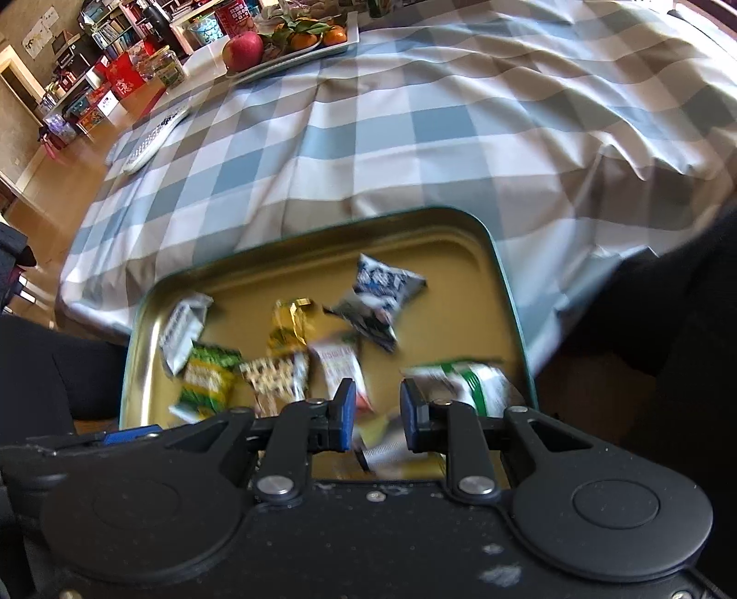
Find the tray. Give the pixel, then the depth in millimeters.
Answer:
[323, 267], 264 millimeters

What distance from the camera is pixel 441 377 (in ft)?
0.593

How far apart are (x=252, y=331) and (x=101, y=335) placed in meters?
0.249

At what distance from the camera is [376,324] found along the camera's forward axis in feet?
0.705

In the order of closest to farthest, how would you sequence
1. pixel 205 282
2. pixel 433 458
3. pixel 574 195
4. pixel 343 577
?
pixel 343 577, pixel 433 458, pixel 574 195, pixel 205 282

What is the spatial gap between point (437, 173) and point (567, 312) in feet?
0.545

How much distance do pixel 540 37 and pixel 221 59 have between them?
0.720 m

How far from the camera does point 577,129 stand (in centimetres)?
28.4

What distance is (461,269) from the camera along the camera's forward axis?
9.32 inches

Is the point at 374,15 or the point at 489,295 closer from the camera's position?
the point at 489,295

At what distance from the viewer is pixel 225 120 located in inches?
17.61

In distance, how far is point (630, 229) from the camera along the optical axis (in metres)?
0.258

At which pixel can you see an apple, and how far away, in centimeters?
[243,49], 42.0 centimeters

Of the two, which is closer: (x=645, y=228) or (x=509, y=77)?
(x=645, y=228)

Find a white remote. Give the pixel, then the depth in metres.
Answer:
(157,138), 0.462 metres

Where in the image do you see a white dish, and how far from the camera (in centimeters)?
(295, 60), 46.4 centimeters

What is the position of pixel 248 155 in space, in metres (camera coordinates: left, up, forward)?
(0.163, 0.184, 0.380)

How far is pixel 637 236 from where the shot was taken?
0.255 meters

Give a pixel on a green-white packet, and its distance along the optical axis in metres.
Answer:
(465, 383), 0.170 metres

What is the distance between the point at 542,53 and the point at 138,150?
0.669 meters

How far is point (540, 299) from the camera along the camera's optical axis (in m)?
0.231

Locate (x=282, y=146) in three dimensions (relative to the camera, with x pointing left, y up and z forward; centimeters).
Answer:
(11.6, 18.6, 37.0)
